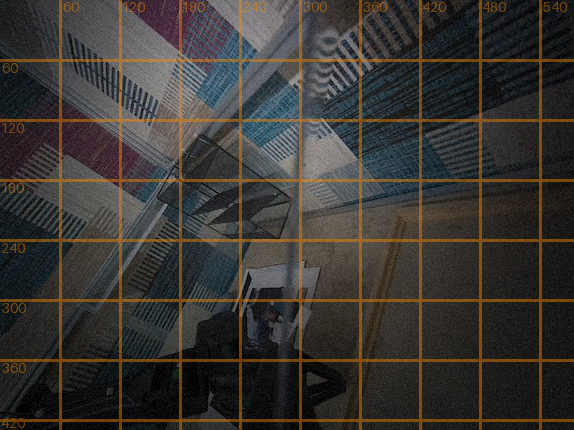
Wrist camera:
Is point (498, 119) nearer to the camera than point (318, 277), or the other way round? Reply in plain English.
I'd say point (498, 119).
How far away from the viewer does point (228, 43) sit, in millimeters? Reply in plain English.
About 437 millimetres from the camera.
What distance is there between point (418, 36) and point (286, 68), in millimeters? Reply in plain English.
It's about 203 millimetres.
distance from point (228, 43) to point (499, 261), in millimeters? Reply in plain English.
About 525 millimetres apart.
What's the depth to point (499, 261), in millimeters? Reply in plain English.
I'd say 360 millimetres.
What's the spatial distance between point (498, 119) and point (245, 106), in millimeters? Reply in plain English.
They're about 450 millimetres apart.
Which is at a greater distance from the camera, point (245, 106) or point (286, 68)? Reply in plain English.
point (245, 106)
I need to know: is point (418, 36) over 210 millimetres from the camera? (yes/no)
Yes
